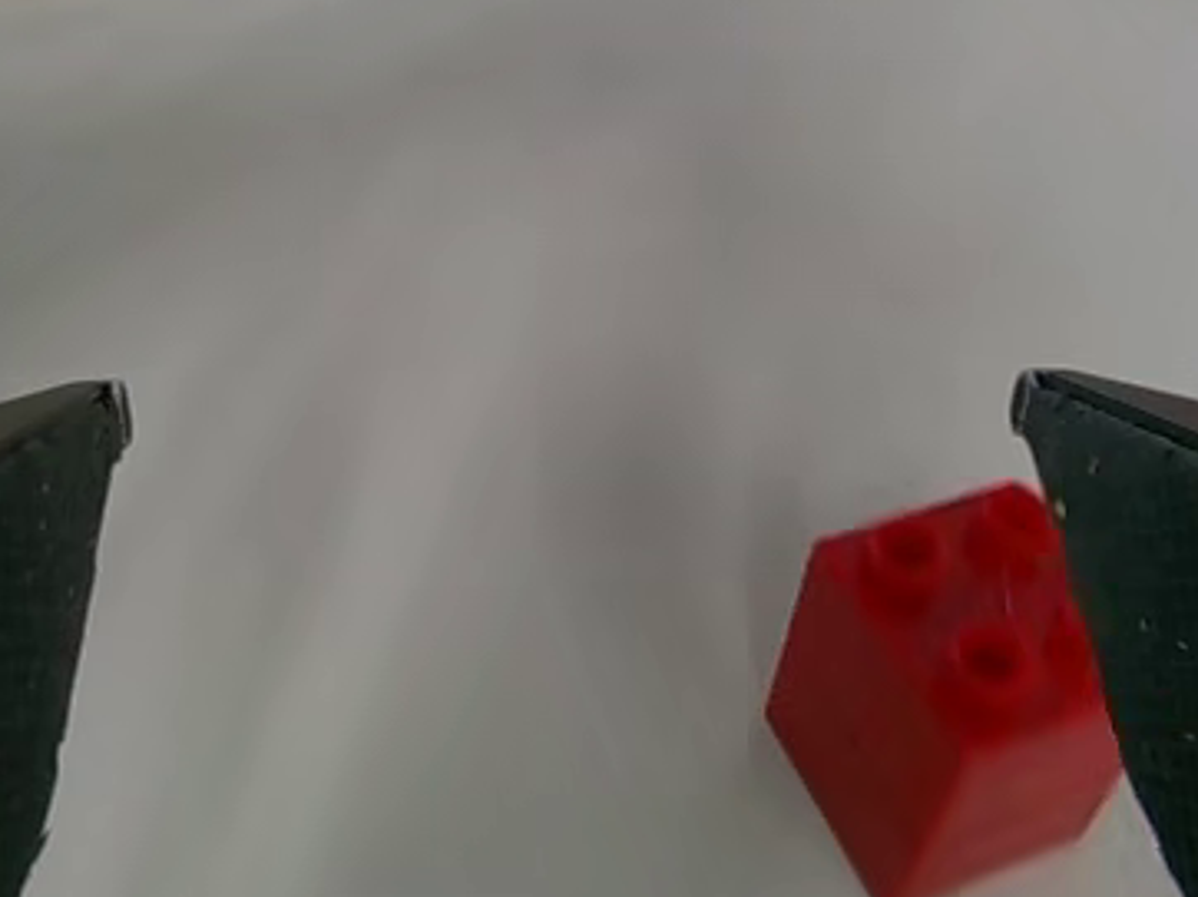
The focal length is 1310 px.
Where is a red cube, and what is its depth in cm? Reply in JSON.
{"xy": [941, 690], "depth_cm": 13.9}
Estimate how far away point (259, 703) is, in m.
0.18
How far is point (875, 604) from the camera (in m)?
0.15
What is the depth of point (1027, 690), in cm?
13.6
